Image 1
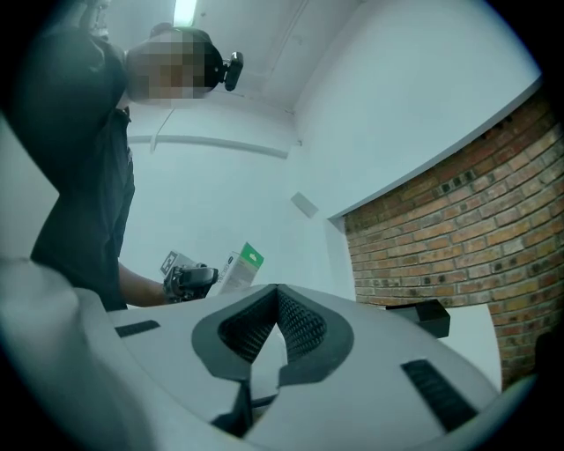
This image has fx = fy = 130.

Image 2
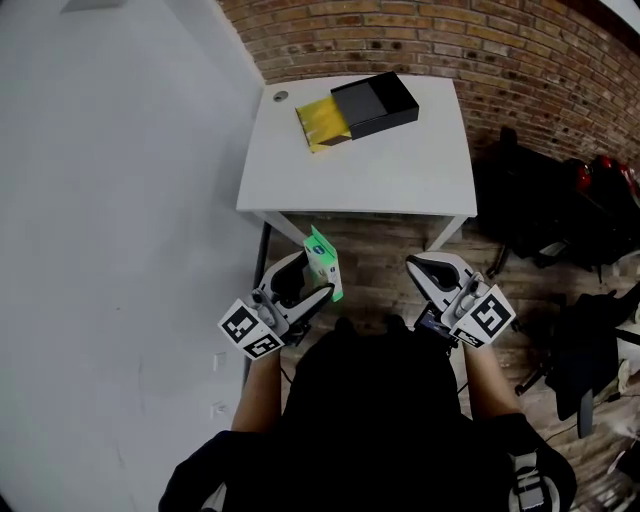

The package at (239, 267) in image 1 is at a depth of 20.0cm.
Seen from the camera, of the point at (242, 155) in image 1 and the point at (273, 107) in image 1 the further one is the point at (273, 107) in image 1.
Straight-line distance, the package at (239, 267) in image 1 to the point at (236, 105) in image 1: 192.2cm.
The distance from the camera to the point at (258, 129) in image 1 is 125.0cm.
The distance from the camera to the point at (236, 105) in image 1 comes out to 128.1cm.
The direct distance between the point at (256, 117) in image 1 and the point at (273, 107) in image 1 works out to 46.5cm.
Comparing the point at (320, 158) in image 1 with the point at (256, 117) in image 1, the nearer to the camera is the point at (320, 158) in image 1.
